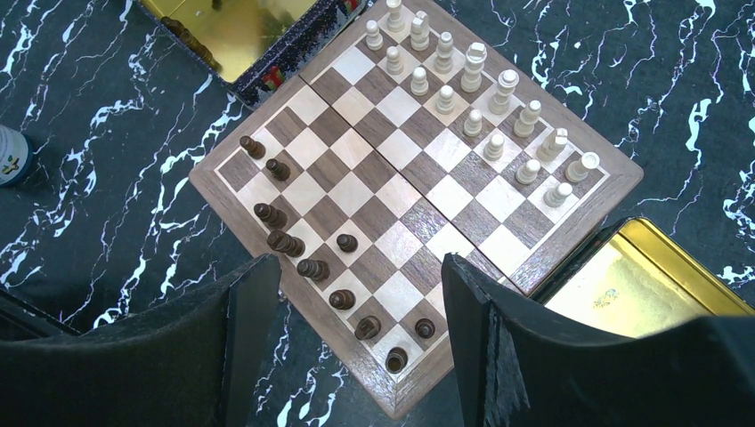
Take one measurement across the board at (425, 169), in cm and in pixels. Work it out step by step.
Actual size ≈ 28.3 cm
Edges: (290, 300), (523, 75)
Size in pixels = √((523 − 290)² + (300 − 75)²) = 324 px
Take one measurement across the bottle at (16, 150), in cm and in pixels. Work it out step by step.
Actual size ≈ 5.4 cm
Edges: (16, 131), (16, 181)
Size in pixels = 181 − 131 = 50 px
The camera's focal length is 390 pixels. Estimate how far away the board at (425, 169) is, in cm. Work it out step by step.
Depth = focal length × actual size / size in pixels = 390 × 28.3 / 324 = 34.1 cm
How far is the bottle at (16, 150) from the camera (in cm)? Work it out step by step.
Depth = focal length × actual size / size in pixels = 390 × 5.4 / 50 = 42.1 cm
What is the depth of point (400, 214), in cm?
32.8
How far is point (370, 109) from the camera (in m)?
0.352
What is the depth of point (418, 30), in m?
0.333
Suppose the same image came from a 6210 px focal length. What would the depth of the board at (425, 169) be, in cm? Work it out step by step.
Depth = focal length × actual size / size in pixels = 6210 × 28.3 / 324 = 542.4 cm
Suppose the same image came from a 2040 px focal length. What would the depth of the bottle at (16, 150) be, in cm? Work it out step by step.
Depth = focal length × actual size / size in pixels = 2040 × 5.4 / 50 = 220.3 cm
